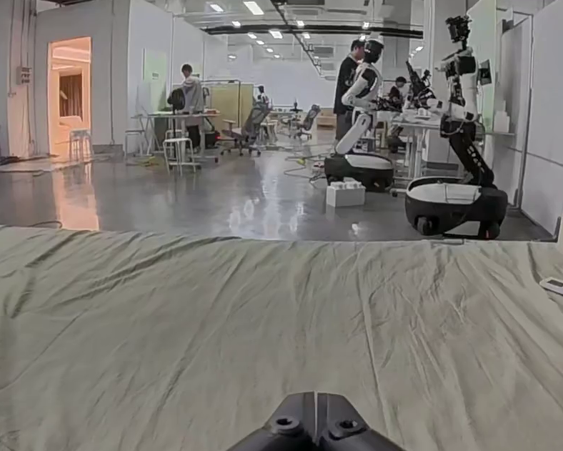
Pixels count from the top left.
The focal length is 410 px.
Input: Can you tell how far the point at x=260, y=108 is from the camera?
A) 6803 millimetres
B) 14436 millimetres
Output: A) 6803 millimetres
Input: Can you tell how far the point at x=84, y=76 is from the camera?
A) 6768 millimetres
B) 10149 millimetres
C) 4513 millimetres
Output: A) 6768 millimetres
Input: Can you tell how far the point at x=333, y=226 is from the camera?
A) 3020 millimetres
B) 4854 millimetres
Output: A) 3020 millimetres
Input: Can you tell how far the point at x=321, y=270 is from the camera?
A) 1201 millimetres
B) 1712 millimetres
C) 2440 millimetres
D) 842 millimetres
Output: D) 842 millimetres
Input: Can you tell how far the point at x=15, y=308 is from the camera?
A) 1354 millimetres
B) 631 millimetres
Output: B) 631 millimetres
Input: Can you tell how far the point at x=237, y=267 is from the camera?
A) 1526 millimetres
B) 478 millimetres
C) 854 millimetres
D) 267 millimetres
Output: C) 854 millimetres
